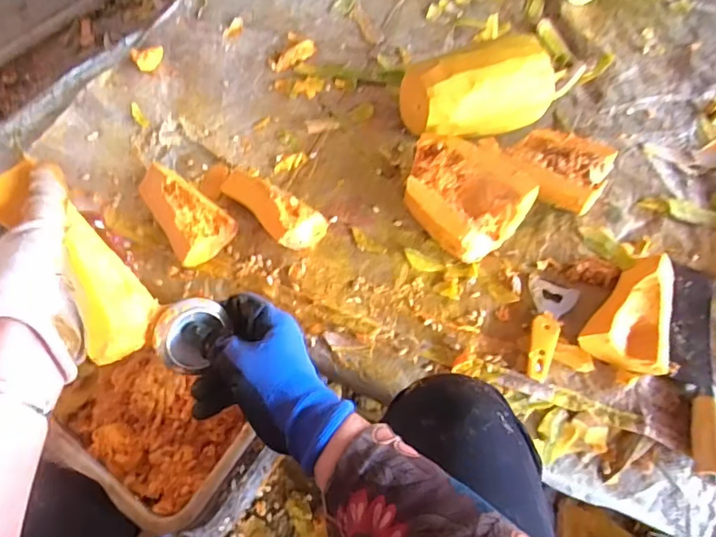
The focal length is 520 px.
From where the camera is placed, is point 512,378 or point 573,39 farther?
point 573,39

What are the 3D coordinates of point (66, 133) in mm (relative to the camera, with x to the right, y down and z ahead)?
(-412, -191, 699)

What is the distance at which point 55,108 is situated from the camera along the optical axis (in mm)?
727

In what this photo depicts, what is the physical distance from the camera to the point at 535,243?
68.7cm

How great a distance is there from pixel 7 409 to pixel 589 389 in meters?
0.540

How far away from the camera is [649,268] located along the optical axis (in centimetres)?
64.5

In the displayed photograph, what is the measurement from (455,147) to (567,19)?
1.512 feet

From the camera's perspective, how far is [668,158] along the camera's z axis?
782 millimetres

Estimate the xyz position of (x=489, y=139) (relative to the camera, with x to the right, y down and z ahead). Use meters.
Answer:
(0.176, -0.176, 0.717)

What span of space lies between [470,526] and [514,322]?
34.8 cm

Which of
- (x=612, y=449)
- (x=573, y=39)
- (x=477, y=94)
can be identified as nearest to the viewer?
(x=612, y=449)

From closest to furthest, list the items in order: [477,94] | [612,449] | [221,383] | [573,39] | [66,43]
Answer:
[221,383] → [612,449] → [477,94] → [573,39] → [66,43]

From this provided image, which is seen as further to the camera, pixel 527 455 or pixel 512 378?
pixel 512 378

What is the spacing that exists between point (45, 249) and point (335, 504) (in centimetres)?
24.9

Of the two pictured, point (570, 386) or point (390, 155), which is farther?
point (390, 155)

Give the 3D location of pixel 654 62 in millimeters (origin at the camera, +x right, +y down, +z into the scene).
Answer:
(492, -343, 902)

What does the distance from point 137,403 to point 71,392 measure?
0.133m

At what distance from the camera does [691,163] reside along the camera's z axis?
2.563 ft

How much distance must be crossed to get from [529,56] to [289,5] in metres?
0.451

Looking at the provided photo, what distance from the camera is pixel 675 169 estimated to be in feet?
2.540

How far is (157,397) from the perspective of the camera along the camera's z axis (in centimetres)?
57.4

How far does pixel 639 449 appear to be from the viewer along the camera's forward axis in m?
0.554

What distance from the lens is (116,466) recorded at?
550 millimetres
